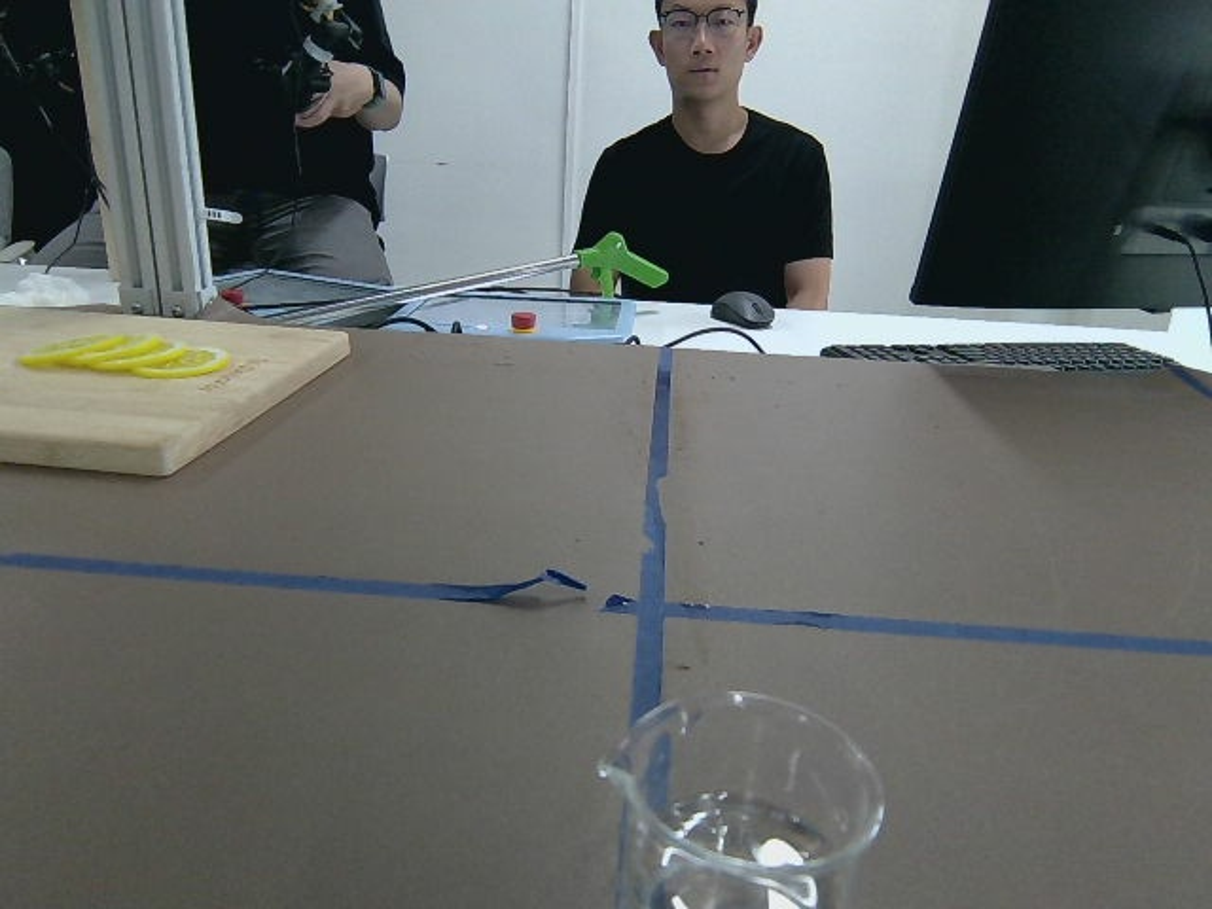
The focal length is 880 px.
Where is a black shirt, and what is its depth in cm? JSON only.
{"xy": [726, 218], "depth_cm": 164.0}
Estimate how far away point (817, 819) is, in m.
0.241
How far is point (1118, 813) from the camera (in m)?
0.249
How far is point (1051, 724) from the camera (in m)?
0.285
